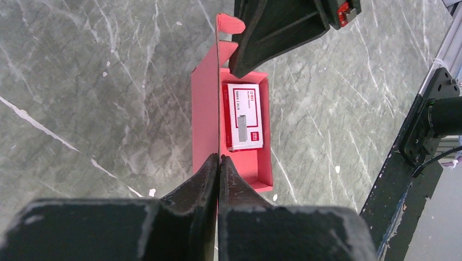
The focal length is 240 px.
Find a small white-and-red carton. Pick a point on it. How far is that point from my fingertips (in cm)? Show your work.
Where the fingertips would meet: pixel (220, 159), depth ≈ 14.9 cm
Small white-and-red carton: pixel (241, 94), depth ≈ 25.3 cm
Forward = object depth - fingertip depth = 25.3 - 14.9 = 10.4 cm
Right of the fingertips ≈ 1.8 cm
Down from the fingertips ≈ -5.7 cm
Distance = √(forward² + right² + down²) = √(10.4² + 1.8² + (-5.7)²) = 12.0 cm
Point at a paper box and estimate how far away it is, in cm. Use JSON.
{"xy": [211, 100], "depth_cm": 16.3}
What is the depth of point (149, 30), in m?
0.239
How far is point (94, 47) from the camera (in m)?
0.219
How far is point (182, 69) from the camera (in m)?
0.250
